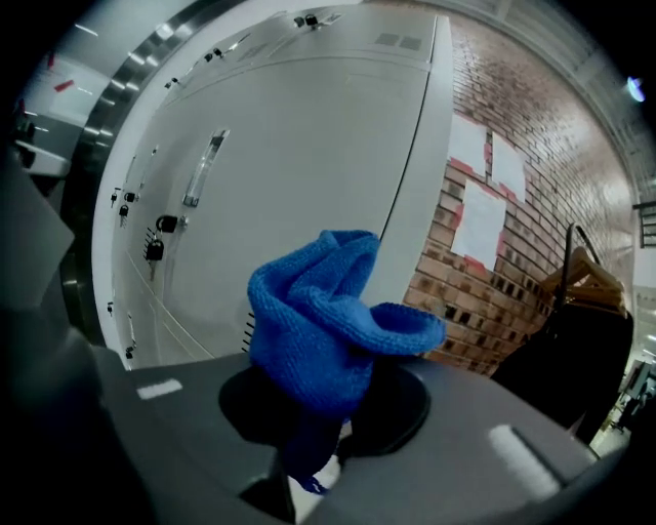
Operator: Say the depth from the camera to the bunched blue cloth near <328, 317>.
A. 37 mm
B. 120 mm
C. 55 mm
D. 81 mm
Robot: C
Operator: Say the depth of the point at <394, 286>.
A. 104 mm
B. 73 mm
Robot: A
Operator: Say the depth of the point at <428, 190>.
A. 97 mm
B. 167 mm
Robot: A
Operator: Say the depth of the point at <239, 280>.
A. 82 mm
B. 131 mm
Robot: B
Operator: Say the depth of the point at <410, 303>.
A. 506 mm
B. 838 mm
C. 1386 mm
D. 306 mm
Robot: A
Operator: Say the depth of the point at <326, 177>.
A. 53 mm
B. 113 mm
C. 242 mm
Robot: B
